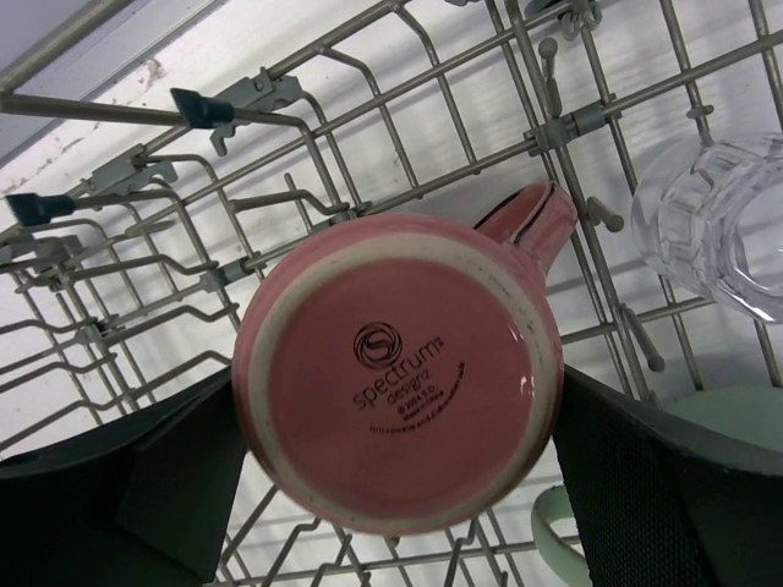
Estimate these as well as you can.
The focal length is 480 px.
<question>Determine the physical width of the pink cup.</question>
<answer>Approximately 8.2 cm.</answer>
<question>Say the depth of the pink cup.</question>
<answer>Its depth is about 11.8 cm.</answer>
